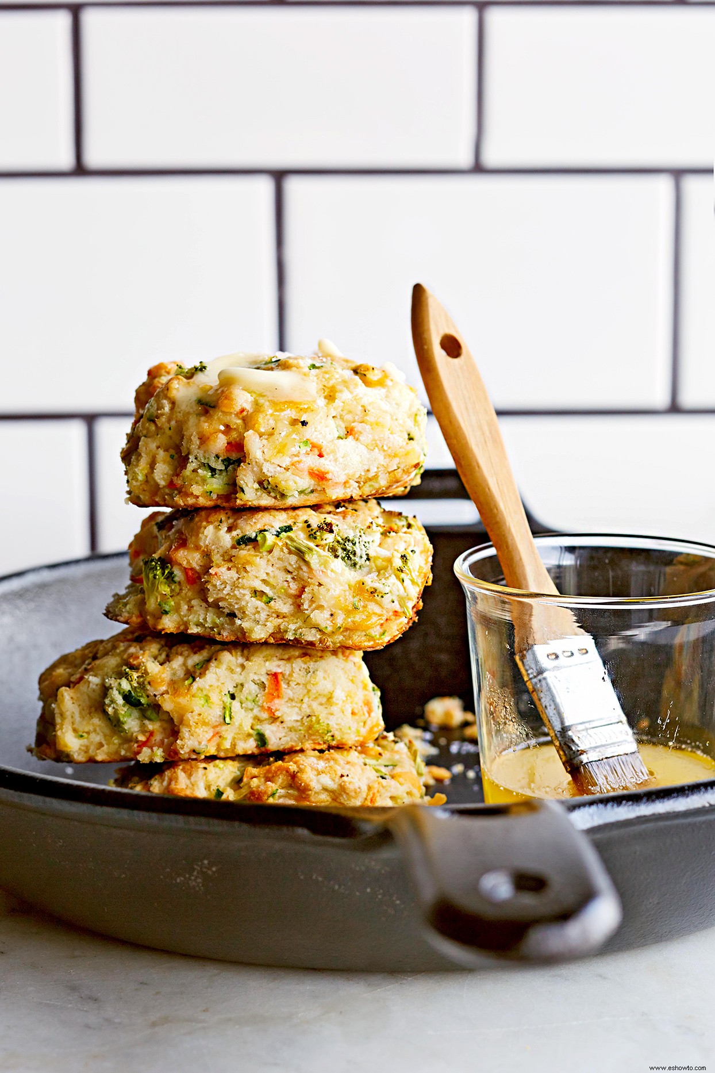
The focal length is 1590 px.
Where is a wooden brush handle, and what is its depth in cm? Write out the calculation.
Location: (483, 454)
Opposite edges: (415, 287), (553, 637)
Apparent size = √((553 − 415)² + (637 − 287)²) = 376 px
Real size ≈ 13.0 cm
Depth = focal length × real size ÷ apparent size = 1590 × 13.0 ÷ 376 = 55.0 cm
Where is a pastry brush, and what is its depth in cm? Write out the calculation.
Location: (515, 545)
Opposite edges: (416, 288), (613, 790)
Apparent size = √((613 − 416)² + (790 − 288)²) = 539 px
Real size ≈ 17.7 cm
Depth = focal length × real size ÷ apparent size = 1590 × 17.7 ÷ 539 = 52.2 cm
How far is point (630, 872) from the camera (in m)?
0.427
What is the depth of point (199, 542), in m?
0.495
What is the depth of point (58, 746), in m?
0.518
